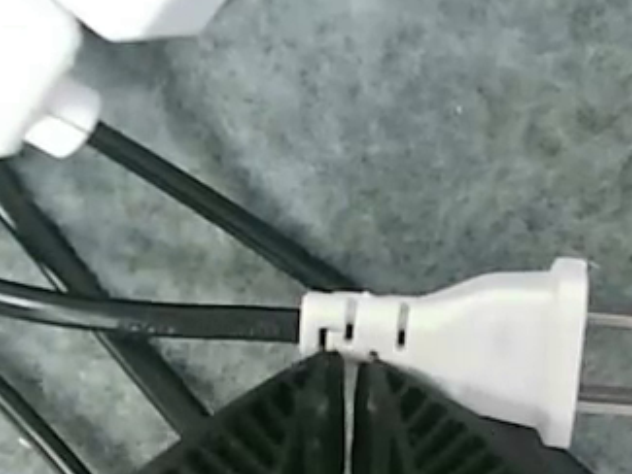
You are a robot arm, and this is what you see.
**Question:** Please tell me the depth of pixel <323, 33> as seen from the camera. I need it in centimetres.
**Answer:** It's roughly 12.0 centimetres from the lens.

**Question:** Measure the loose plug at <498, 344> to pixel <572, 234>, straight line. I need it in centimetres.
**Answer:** It's about 2.2 centimetres.

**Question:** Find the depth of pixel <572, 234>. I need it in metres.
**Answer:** It's about 0.124 metres away.

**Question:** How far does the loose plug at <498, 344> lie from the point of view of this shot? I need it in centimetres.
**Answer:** It's roughly 11.4 centimetres from the lens.

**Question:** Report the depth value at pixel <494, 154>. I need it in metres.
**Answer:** Roughly 0.122 metres from the viewpoint.

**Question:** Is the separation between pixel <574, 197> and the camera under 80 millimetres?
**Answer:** No.

